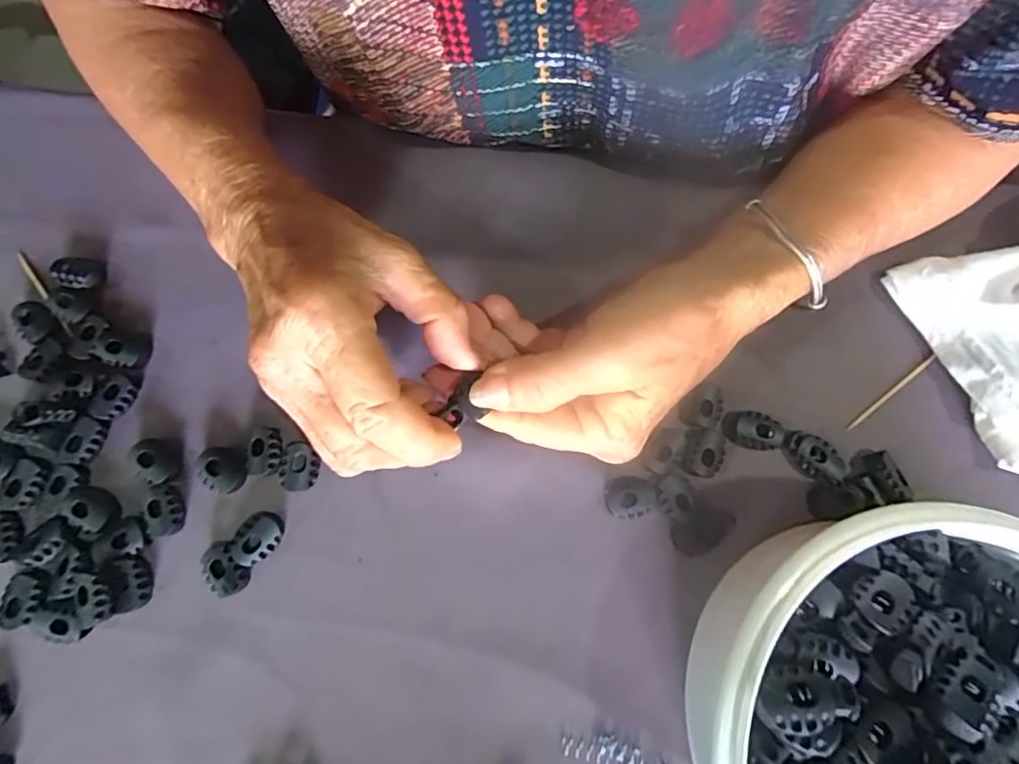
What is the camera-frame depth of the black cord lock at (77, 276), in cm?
27.6
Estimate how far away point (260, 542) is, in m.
0.241
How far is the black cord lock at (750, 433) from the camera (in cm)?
25.9
